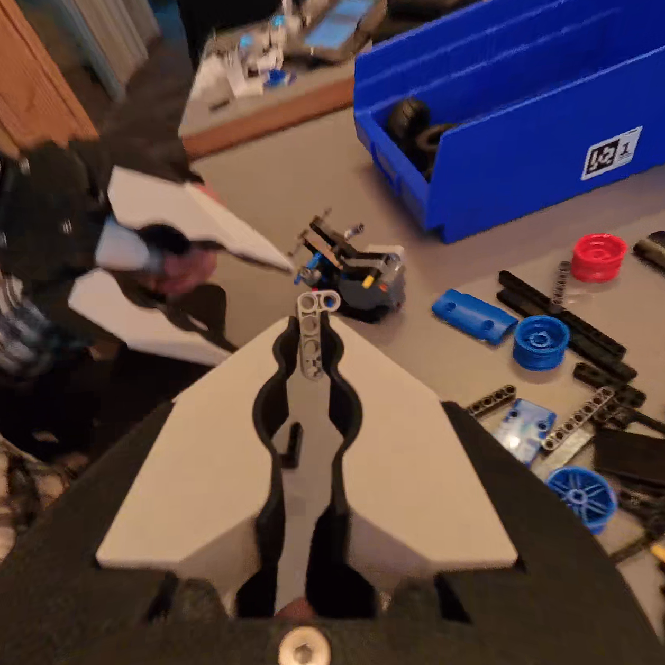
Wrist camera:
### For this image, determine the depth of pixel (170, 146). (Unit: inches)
108.9 inches

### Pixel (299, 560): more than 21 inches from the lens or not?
no

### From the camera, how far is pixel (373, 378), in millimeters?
102 millimeters

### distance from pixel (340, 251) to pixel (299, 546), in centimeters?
20.5 centimeters

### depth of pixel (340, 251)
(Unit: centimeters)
32.5 centimeters

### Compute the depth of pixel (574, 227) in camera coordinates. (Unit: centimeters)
35.6 centimeters

